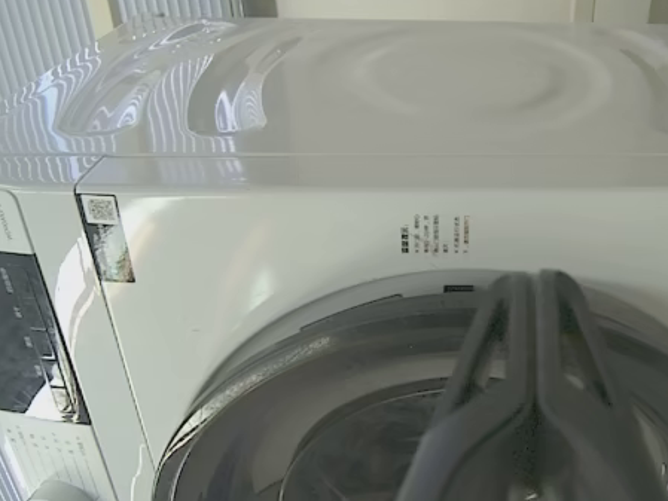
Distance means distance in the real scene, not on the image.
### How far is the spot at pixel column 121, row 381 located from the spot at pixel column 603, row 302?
Somewhere around 34.9cm.

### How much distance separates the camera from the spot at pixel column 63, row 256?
It's about 53.4cm away.

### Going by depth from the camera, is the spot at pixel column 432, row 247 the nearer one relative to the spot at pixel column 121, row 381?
yes

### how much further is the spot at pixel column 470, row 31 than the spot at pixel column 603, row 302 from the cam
23.1cm.

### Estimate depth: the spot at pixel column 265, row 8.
The spot at pixel column 265, row 8 sits about 120.1cm away.

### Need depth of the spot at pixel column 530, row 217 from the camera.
About 45.2cm.

